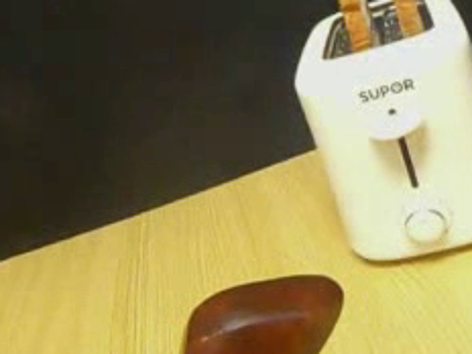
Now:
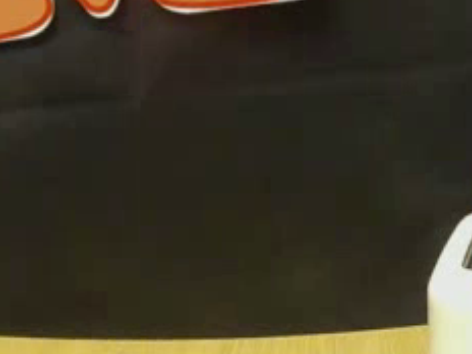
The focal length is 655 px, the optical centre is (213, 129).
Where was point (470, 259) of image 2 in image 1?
[329, 50]
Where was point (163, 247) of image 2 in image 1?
[40, 139]
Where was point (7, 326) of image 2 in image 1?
out of view
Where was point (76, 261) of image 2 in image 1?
out of view
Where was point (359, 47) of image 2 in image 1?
out of view
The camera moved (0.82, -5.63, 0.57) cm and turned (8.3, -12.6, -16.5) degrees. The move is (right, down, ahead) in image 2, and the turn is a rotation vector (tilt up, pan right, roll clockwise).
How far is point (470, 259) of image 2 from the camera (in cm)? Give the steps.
Match in image 1: (329, 50)
Lens distortion: too large to triangulate
Estimated depth ≈ 42.0 cm
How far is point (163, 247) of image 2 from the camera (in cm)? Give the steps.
Match in image 1: (40, 139)
Lens distortion: too large to triangulate
Estimated depth ≈ 61.2 cm
